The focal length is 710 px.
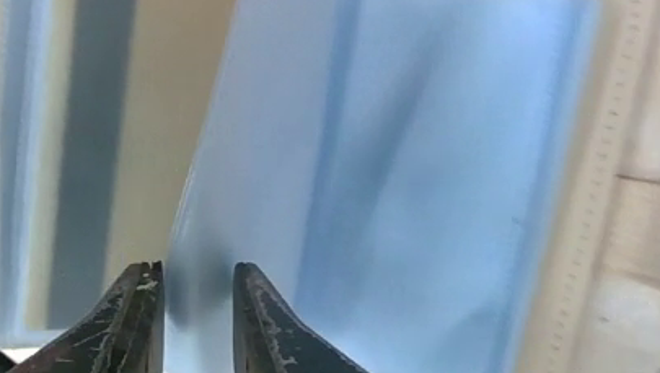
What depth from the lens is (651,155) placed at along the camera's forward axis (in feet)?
0.528

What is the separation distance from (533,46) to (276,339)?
94mm

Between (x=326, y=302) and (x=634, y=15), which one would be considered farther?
(x=326, y=302)

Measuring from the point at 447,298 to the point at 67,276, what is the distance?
0.294 feet

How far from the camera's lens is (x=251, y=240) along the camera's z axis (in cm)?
15.6

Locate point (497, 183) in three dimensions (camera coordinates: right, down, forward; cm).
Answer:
(3.7, -0.1, 16.6)

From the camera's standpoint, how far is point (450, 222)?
0.556 feet

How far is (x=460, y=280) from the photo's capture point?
17.1cm

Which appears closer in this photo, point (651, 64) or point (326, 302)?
point (651, 64)

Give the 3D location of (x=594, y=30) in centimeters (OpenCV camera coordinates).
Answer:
(5.5, -3.3, 15.9)

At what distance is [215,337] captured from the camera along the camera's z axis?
0.497 feet

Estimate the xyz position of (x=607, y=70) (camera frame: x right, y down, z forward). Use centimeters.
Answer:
(5.8, -2.5, 16.0)

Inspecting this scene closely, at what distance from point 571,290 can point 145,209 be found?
0.325 ft

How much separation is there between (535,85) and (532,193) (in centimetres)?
2.4

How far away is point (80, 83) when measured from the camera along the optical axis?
0.149m

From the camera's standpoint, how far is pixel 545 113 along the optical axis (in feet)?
0.533

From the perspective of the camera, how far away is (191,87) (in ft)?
0.532

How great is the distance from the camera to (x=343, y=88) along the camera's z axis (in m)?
0.170

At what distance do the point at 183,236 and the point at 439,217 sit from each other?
0.200 ft

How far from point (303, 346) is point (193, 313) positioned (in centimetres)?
5.6
